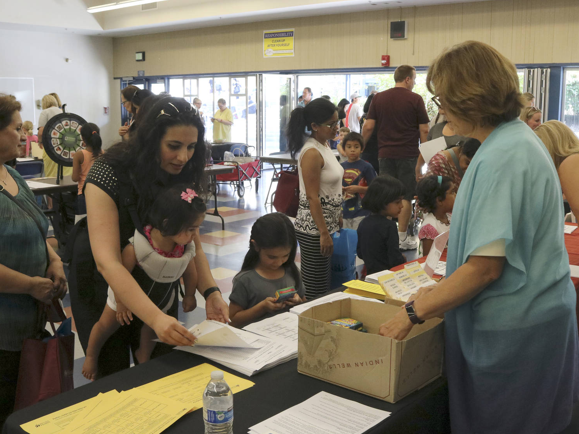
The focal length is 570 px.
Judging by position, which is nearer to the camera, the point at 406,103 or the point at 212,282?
the point at 212,282

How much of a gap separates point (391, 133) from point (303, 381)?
4.03 meters

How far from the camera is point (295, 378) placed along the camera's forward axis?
161 cm

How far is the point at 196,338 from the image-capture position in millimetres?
1669

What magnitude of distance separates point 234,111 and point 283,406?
13204 mm

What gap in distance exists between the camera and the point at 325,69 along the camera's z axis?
1172 cm

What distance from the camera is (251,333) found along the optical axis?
1902 mm

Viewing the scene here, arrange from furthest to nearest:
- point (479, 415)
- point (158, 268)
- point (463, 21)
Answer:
1. point (463, 21)
2. point (158, 268)
3. point (479, 415)

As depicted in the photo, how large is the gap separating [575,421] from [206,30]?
493 inches

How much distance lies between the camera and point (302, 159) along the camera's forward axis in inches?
127

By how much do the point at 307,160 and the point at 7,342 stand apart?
5.92 ft

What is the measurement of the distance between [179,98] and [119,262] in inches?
22.5

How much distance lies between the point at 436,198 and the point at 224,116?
1023cm

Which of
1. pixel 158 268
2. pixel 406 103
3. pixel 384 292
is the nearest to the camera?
pixel 158 268

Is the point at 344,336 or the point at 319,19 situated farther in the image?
the point at 319,19

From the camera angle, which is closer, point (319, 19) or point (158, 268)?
point (158, 268)

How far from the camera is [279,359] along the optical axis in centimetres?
171

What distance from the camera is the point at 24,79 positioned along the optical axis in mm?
14234

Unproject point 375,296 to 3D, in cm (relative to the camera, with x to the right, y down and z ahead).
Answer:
(34, 31, 227)

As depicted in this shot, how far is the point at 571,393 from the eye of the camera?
61.2 inches

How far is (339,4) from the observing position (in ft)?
33.8

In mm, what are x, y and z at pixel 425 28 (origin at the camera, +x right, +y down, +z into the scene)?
(2446, -3374, 10136)

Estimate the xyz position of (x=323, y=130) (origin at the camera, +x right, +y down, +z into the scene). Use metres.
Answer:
(0.19, -0.49, 3.20)
